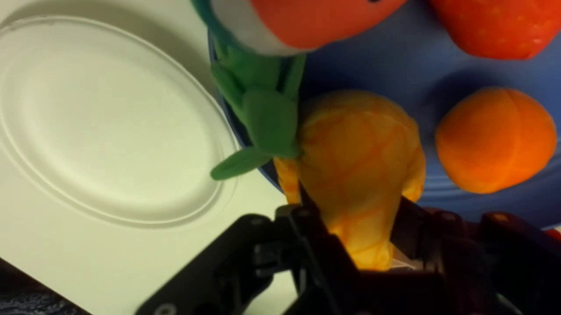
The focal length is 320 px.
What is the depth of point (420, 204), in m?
0.24
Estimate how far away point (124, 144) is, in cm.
23.7
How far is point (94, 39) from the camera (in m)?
0.18
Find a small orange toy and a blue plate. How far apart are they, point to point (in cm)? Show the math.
Small orange toy: at (495, 140), depth ≈ 15.5 cm
Blue plate: at (385, 64), depth ≈ 18.1 cm
Difference across the image ≈ 6.3 cm
Depth difference = 18.1 − 15.5 = 2.6 cm
Distance = √(difference across the image² + depth difference²) = √(6.3² + 2.6²) = 6.8 cm
